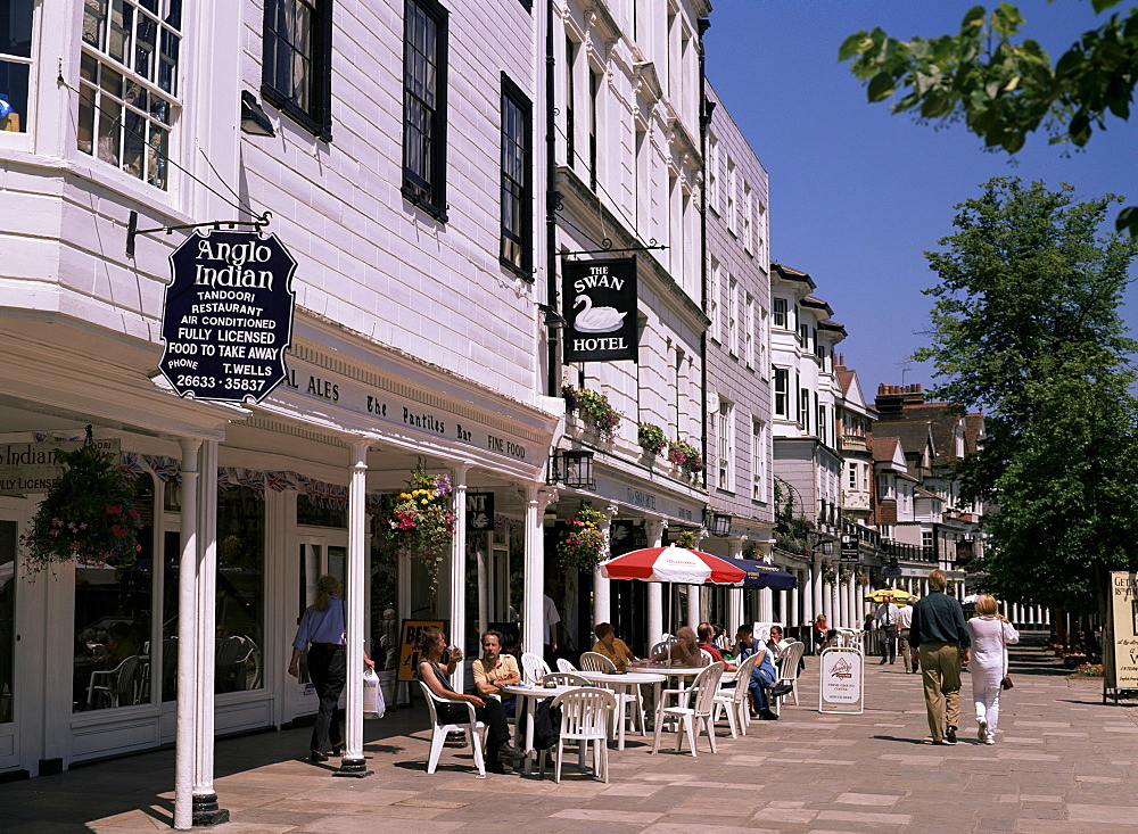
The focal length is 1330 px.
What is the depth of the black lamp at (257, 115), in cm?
982.8
